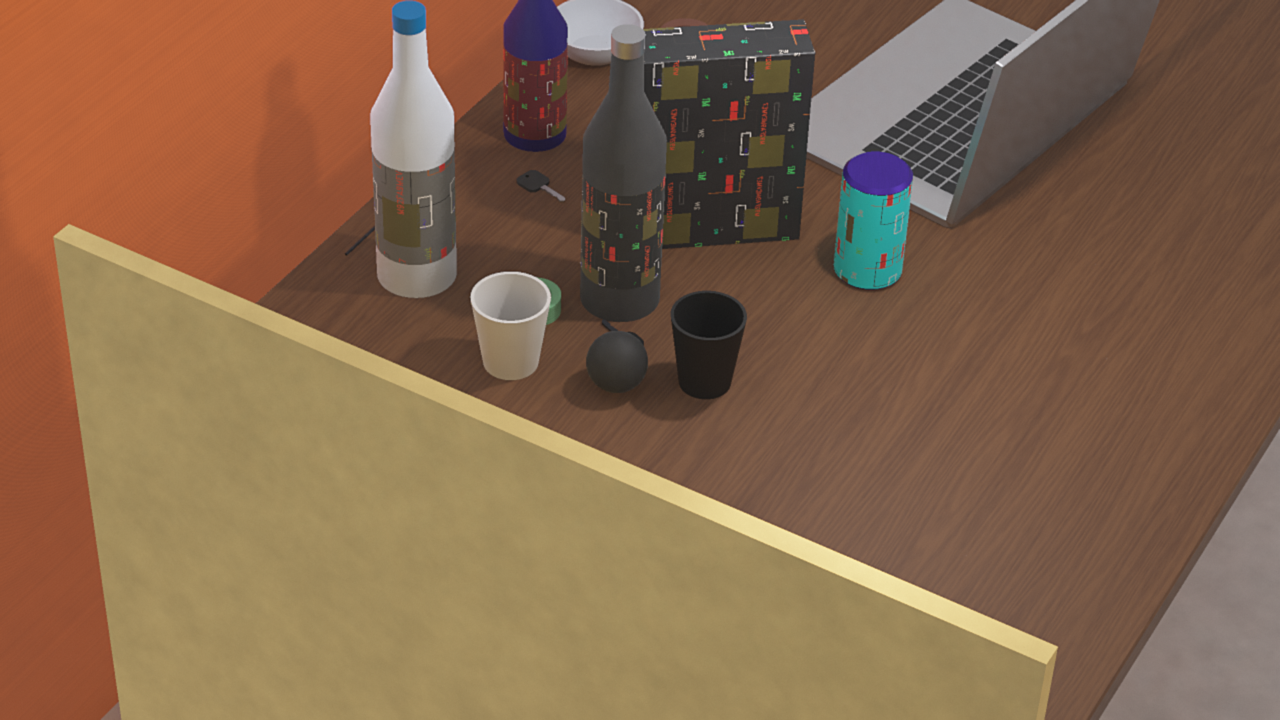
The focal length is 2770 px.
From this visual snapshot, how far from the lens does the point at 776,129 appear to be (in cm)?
261.7

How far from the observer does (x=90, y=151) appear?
9.212 feet

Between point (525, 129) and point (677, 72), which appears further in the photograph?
point (525, 129)

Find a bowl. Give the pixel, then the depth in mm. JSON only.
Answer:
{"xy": [595, 27], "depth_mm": 2958}

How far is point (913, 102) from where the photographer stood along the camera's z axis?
2868 mm

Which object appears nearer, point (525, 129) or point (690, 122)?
point (690, 122)

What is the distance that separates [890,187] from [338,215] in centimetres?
94.0

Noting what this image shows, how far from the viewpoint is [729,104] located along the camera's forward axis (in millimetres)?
2589

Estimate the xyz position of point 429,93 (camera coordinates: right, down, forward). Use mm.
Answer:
(-190, -240, 2500)

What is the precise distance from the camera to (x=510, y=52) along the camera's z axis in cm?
273.8

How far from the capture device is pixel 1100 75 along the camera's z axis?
283.2 centimetres

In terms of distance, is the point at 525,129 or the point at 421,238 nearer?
the point at 421,238

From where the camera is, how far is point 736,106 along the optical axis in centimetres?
259.2

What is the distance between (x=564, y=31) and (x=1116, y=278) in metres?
0.591

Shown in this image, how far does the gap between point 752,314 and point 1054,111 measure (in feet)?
1.318

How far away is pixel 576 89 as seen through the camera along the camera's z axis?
9.477 feet

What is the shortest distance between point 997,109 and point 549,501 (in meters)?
0.714

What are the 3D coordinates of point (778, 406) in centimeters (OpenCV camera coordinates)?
(12.6, 4.2, 252.7)
